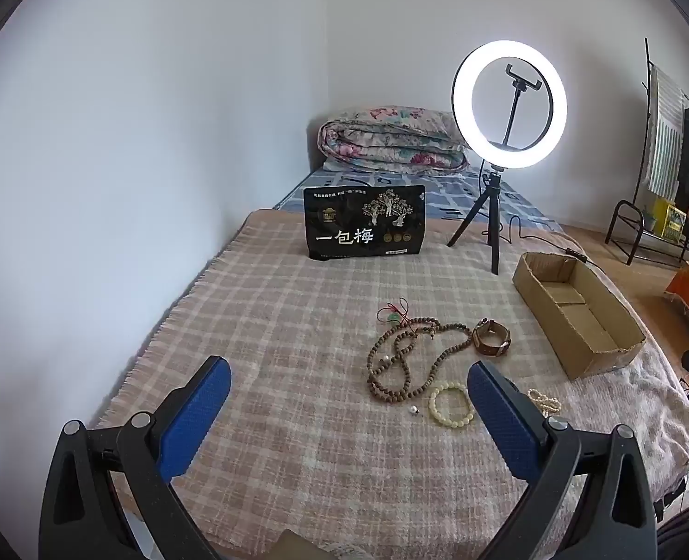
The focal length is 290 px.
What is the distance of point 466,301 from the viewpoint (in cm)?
44.7

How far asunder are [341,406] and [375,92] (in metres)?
1.687

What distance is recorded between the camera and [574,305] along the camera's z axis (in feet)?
1.352

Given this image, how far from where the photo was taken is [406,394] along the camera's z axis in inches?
12.09

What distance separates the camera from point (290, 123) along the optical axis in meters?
0.942

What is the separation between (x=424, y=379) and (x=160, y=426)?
0.312 metres

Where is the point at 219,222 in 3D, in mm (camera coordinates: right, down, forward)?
(-281, -128, 591)

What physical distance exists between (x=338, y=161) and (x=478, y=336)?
43.49 inches

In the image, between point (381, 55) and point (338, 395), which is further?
point (381, 55)

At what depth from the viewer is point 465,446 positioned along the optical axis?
245 millimetres

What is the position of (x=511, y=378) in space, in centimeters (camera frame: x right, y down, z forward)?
(21.7, 12.9, 31.1)

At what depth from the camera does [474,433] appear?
0.840ft

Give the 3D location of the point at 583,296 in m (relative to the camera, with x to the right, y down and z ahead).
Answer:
(0.478, 0.034, 0.423)

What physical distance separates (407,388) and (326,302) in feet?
0.637

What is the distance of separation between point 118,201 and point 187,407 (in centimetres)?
38.5

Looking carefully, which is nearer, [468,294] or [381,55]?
[468,294]

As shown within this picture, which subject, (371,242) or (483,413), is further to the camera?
(371,242)

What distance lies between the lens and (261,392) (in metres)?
0.309

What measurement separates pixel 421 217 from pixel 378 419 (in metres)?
0.393

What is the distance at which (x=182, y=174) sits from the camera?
43.5 centimetres

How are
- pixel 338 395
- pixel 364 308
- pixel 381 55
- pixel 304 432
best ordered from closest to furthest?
pixel 304 432 → pixel 338 395 → pixel 364 308 → pixel 381 55

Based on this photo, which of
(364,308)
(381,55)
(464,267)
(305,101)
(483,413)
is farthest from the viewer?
(381,55)

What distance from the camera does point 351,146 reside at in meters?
1.192
